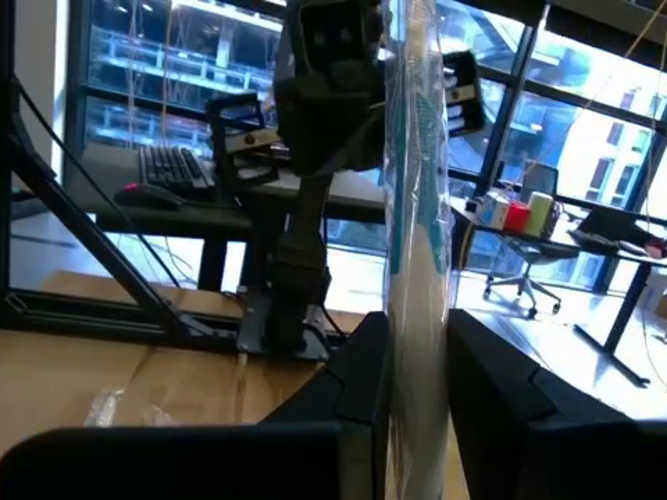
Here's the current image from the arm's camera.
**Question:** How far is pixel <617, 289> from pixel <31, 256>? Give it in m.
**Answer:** From pixel <617, 289> to pixel <31, 256> it is 4.578 meters.

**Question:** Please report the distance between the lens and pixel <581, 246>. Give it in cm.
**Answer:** The camera sees pixel <581, 246> at a depth of 241.6 centimeters.

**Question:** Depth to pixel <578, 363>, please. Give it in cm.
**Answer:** The depth of pixel <578, 363> is 275.1 centimeters.

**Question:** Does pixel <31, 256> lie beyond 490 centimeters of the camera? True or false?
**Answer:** false

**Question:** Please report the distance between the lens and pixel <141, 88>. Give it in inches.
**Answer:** Pixel <141, 88> has a depth from the camera of 135.2 inches.

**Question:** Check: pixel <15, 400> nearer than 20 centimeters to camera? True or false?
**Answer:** false

